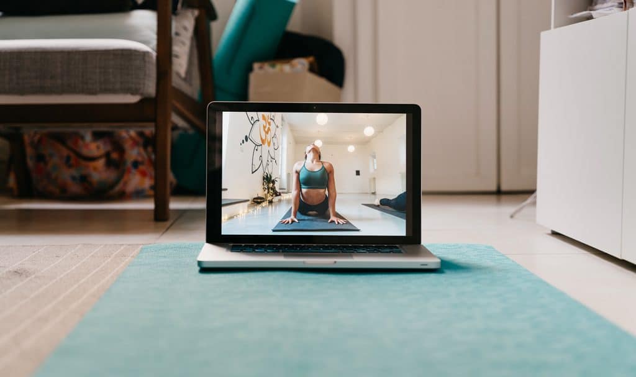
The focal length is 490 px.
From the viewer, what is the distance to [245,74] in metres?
2.13

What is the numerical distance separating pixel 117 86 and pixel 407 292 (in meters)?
0.93

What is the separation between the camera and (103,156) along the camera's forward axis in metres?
2.13

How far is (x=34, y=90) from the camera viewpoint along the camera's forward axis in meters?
1.23

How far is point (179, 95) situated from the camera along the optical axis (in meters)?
1.48

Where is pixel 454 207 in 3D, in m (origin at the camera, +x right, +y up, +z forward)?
(0.49, -0.07, 1.76)

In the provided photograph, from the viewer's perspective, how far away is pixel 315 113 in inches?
31.3

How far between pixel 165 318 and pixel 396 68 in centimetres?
206

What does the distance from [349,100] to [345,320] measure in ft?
6.21

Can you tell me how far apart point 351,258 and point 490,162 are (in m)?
1.89

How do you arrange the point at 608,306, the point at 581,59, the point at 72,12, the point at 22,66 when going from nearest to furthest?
the point at 608,306, the point at 581,59, the point at 22,66, the point at 72,12

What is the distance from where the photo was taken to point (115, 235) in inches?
43.4

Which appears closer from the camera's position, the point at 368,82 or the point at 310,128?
the point at 310,128

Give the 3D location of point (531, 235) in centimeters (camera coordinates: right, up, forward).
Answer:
(48, -11, 111)

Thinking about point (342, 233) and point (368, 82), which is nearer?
point (342, 233)

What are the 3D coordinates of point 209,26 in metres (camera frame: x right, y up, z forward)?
(-0.41, 0.62, 1.88)

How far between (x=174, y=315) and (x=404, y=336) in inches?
9.4

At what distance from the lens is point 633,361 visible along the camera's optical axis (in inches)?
16.1

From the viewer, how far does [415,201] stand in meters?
0.78

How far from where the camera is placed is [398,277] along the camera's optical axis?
68 centimetres

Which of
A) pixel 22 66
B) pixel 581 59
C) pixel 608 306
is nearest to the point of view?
pixel 608 306

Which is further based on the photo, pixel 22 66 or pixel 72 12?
pixel 72 12

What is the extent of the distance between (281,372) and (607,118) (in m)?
0.74
